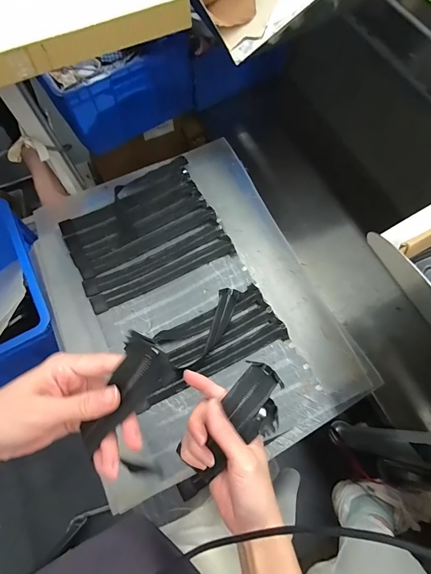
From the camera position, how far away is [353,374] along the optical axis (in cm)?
54.5

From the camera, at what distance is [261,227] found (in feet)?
2.142

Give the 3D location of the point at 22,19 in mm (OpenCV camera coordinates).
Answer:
(-480, -667, 802)

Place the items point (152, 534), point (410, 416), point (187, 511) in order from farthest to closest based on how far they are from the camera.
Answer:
1. point (410, 416)
2. point (187, 511)
3. point (152, 534)

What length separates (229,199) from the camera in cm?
69.0

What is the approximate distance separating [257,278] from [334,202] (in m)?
0.380

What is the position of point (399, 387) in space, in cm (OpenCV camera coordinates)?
(41.3, 22.5, 72.4)

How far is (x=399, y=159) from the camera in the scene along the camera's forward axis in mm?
1228

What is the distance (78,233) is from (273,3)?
0.531 meters

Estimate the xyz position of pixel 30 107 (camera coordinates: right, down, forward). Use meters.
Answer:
(-0.361, -0.351, 0.629)

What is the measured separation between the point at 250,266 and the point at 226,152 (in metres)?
0.293

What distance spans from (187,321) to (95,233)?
278 millimetres

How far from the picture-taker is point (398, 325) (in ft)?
2.309

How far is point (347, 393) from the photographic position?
1.767 feet

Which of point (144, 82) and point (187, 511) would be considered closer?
point (187, 511)

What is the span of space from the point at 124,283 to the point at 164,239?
12.0cm

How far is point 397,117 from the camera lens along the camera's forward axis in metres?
1.192

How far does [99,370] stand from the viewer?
24.0 cm

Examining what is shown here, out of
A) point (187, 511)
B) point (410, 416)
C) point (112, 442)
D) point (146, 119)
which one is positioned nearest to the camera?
point (112, 442)

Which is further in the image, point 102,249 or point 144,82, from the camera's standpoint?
point 144,82

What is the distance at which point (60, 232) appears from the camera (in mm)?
681

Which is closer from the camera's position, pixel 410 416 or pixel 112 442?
pixel 112 442

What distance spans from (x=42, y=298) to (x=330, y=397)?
578 millimetres
